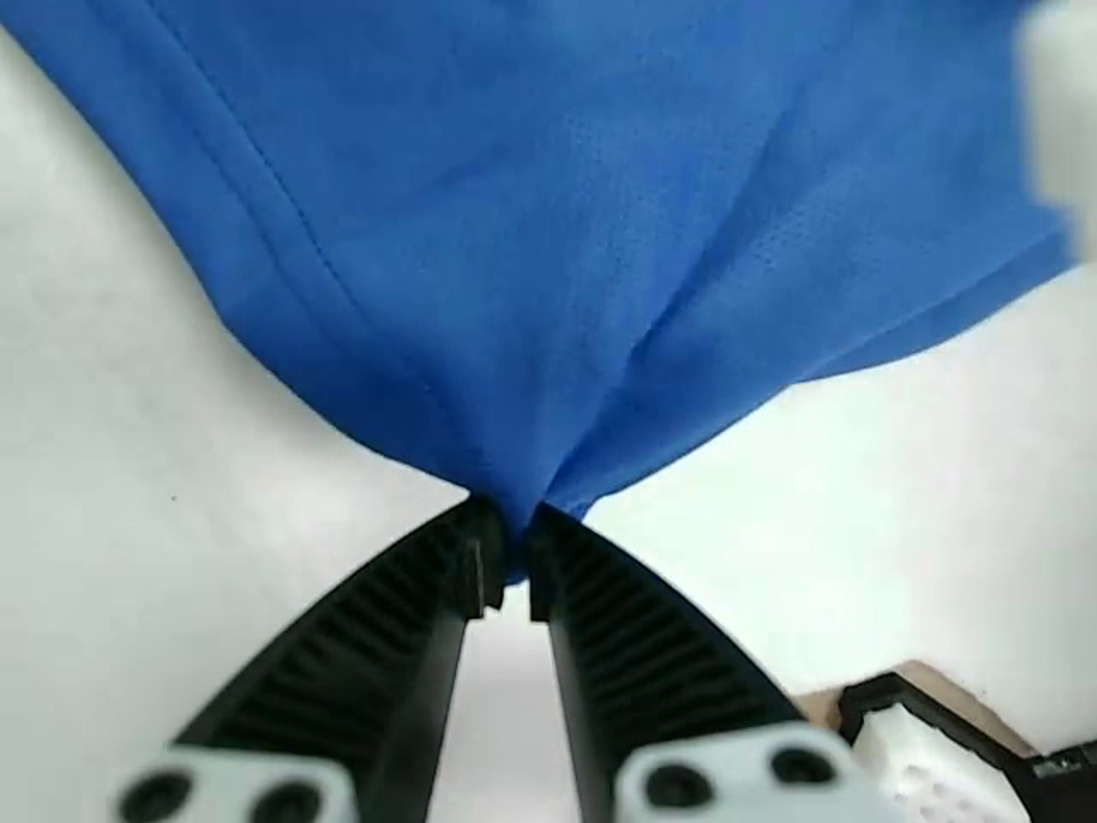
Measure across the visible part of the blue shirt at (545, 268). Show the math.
Real size ≈ 17.0 cm
Edge pixels: (194, 268), (1067, 268)
Apparent size = 1067 - 194 = 873 px
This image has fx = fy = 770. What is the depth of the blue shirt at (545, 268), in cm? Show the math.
Distance = focal length × real size / apparent size = 770 × 17.0 / 873 = 15.0 cm
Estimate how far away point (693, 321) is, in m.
0.150
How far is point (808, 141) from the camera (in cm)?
14.1
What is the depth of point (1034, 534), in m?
0.183
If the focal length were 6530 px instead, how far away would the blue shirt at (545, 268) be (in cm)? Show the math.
Distance = focal length × real size / apparent size = 6530 × 17.0 / 873 = 127.2 cm
